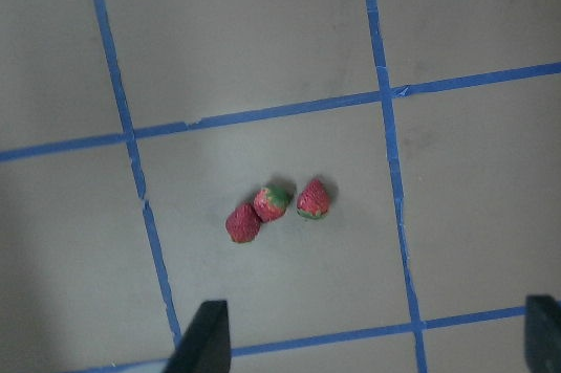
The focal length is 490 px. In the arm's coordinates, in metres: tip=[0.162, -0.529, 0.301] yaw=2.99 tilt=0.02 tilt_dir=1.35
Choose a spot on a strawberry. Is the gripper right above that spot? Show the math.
Strawberry: pixel (313, 202)
Going straight down, the gripper lands at: (353, 155)
Gap right in the picture ~ -0.038 m
Gap up in the picture ~ -0.038 m
Picture right, in the arm's axes = (cos(yaw), sin(yaw)) = (cos(2.99), sin(2.99)) = (-0.989, 0.151)
Picture up, in the arm's axes = (-sin(yaw), cos(yaw)) = (-0.151, -0.989)
Move = gap right * picture right + gap up * picture up = -0.038 * (-0.989, 0.151) + (-0.038) * (-0.151, -0.989) = (0.043, 0.032) m
New position = tip + move = (0.162, -0.529) + (0.043, 0.032) = (0.205, -0.497) m
Length of the move = sqrt(0.043**2 + 0.032**2) = 0.054 m
Lined up (within 0.02 m)? 0.054 >= 0.02, so no
